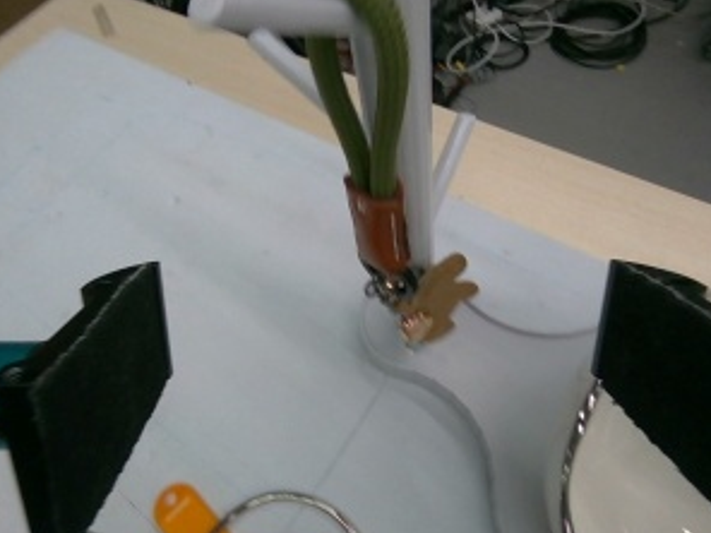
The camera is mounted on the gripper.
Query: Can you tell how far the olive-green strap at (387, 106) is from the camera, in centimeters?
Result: 12.8 cm.
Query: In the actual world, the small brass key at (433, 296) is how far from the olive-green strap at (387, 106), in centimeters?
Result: 11.0 cm.
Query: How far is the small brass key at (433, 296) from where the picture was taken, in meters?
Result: 0.222 m.
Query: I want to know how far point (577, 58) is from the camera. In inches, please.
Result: 50.5 in.
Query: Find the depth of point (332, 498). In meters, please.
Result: 0.244 m.
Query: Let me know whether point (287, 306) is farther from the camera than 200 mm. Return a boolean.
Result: True
